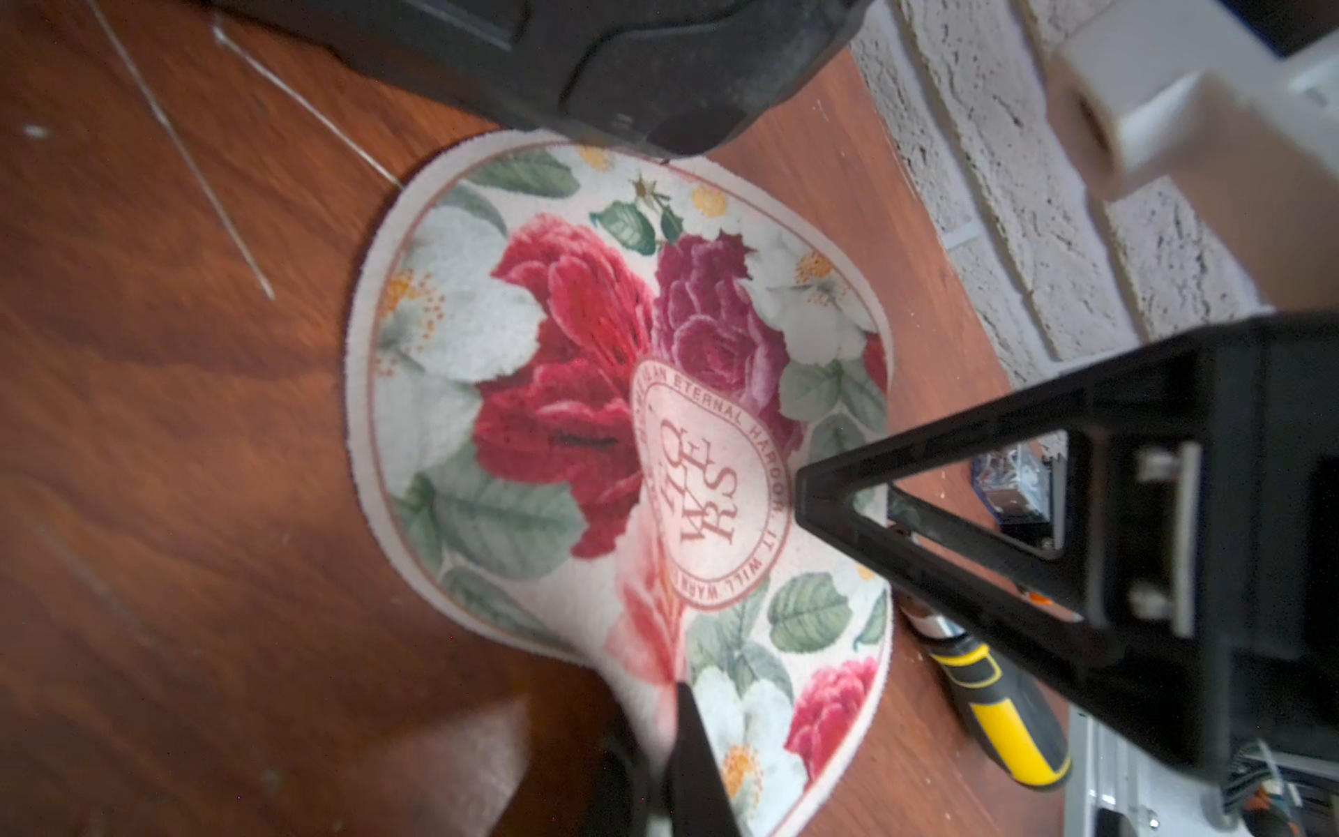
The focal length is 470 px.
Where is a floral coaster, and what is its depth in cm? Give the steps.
Position in the image: (621, 341)
Endpoints: (376, 235), (890, 611)
Size in the image = sqrt((890 - 376)^2 + (611 - 235)^2) = 637 px
Actual size: about 16.0 cm
Depth = focal length * actual size / size in the image = 470 * 16.0 / 637 = 11.8 cm
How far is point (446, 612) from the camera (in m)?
0.083
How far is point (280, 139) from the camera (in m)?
0.080
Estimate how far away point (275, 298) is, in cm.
7.6
